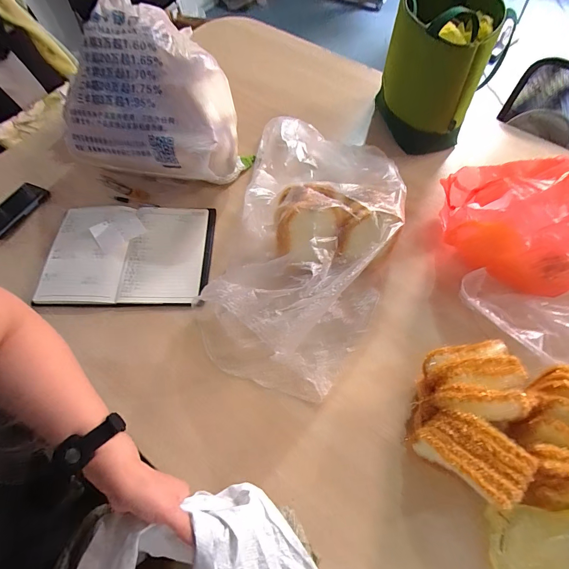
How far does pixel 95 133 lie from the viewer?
0.710 metres

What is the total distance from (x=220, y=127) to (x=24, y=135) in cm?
119.2

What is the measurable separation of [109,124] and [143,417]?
58.9cm

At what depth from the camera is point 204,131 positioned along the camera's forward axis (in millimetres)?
668

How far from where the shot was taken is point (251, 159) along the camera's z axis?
86.8 cm

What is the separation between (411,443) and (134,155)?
2.519 feet

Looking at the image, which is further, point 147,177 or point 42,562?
point 147,177

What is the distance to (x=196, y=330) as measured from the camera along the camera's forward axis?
0.666 meters

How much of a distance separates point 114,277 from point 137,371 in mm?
216

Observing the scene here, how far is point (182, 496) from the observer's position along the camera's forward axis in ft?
1.311

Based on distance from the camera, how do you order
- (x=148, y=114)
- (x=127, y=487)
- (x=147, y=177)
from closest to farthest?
1. (x=127, y=487)
2. (x=148, y=114)
3. (x=147, y=177)

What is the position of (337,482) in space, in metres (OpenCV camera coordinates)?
(0.087, 0.327, 0.550)

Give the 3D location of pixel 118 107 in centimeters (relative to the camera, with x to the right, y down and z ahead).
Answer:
(-33.4, -35.5, 67.2)

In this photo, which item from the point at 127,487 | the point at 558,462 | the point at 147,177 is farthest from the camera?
the point at 147,177

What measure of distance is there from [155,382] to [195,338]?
107 mm

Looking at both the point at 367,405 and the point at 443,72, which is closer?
the point at 367,405

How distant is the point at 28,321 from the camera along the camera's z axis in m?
0.374

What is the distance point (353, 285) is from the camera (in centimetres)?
65.8

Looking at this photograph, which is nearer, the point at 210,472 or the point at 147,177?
the point at 210,472

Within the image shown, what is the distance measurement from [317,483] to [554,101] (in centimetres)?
130.9

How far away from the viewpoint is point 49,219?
0.816m

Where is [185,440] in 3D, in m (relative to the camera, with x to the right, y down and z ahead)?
(-0.173, 0.272, 0.580)

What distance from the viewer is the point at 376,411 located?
1.951 ft
